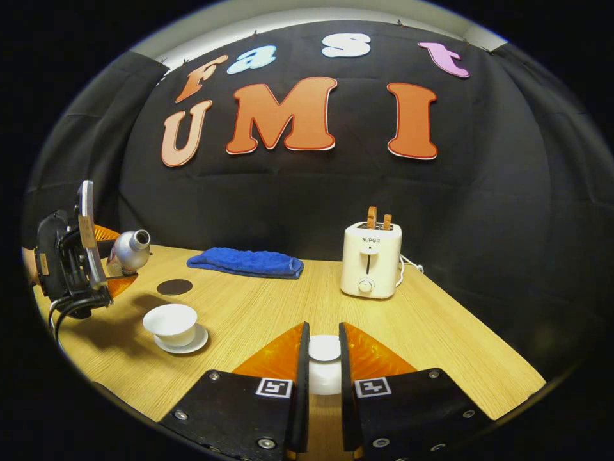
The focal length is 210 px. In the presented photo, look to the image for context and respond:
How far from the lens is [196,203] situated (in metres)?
0.69

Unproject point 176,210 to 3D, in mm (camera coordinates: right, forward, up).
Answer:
(-525, 701, 91)

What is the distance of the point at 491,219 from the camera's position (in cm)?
42.4

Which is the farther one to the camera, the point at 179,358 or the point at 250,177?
the point at 250,177

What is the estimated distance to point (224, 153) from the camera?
622 mm

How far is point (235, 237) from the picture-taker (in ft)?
2.27

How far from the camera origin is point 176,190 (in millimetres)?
687

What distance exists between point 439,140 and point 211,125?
766 millimetres

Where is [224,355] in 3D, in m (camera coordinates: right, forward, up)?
(-0.119, 0.218, -0.195)

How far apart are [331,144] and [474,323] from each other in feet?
1.98

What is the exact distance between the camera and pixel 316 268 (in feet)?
1.99

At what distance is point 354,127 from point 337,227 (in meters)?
0.34

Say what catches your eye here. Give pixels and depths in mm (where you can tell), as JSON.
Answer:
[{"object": "white teacup lid", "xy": [325, 349]}, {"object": "wooden table", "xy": [454, 346], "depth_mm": 200}, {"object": "cream toaster", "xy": [371, 259], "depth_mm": 381}, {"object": "blue cloth", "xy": [246, 263], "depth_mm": 555}, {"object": "open white teacup", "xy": [170, 320], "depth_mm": 215}, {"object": "dark round coaster", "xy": [174, 287], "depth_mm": 415}]

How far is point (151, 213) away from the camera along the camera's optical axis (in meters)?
0.73

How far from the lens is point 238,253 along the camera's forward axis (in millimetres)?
639

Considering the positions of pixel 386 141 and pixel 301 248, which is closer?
pixel 386 141

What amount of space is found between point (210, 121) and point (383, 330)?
875 millimetres

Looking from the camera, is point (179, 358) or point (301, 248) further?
point (301, 248)
